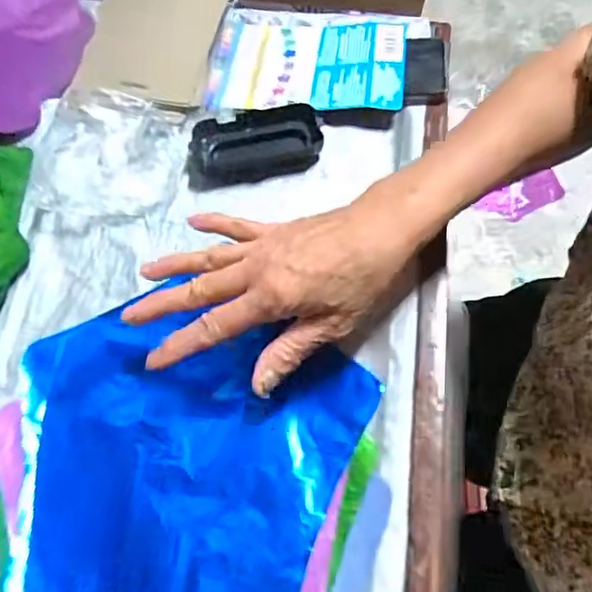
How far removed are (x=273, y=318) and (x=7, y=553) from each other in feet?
0.702

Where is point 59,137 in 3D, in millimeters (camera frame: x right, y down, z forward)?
(-211, -144, 501)

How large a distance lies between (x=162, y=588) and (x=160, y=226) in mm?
250

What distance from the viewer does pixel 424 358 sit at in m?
0.406

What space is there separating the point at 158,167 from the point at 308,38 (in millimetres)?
199

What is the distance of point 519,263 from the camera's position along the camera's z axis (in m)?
1.227

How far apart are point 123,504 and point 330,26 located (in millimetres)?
443

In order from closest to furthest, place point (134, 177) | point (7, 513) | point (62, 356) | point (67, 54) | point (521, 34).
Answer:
point (7, 513), point (62, 356), point (134, 177), point (67, 54), point (521, 34)

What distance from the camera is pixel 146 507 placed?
1.279ft

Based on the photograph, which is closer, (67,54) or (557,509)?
(557,509)

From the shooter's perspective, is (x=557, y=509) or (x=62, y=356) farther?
(x=62, y=356)

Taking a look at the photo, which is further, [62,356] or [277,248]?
[62,356]

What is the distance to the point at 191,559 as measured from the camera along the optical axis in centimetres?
37.6

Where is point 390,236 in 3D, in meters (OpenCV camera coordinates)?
(0.057, -0.038, 0.345)

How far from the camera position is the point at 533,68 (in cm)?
39.2

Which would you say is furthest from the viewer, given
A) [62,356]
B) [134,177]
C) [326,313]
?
[134,177]

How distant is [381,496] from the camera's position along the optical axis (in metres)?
0.371

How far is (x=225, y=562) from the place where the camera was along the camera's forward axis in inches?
14.69

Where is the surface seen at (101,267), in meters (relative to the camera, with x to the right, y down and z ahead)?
(-0.153, -0.026, 0.457)

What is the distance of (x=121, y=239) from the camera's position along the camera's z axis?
0.465 m

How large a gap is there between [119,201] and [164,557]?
258 mm

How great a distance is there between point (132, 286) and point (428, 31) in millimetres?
363

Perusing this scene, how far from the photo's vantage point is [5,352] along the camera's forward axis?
16.85 inches
